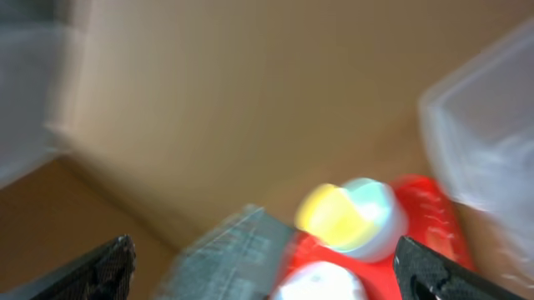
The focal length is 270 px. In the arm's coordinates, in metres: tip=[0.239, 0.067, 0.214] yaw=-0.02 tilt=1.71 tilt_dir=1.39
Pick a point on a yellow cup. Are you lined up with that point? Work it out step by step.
Yellow cup: at (329, 217)
Going straight down, the gripper lands: below the picture
Error right in the picture: about -0.028 m
Error up in the picture: about 0.243 m
Picture right, in the arm's axes = (cos(yaw), sin(yaw)) = (cos(-0.02), sin(-0.02)) = (1.000, -0.020)
Picture up, in the arm's axes = (-sin(yaw), cos(yaw)) = (0.020, 1.000)
Move = error right * picture right + error up * picture up = -0.028 * (1.000, -0.020) + 0.243 * (0.020, 1.000) = (-0.023, 0.244) m
Target = tip + move = (0.239, 0.067) + (-0.023, 0.244) = (0.216, 0.311) m
Distance to move = sqrt((-0.023)^2 + 0.244^2) = 0.245 m
Lined up (within 0.02 m)? 0.245 >= 0.02, so no
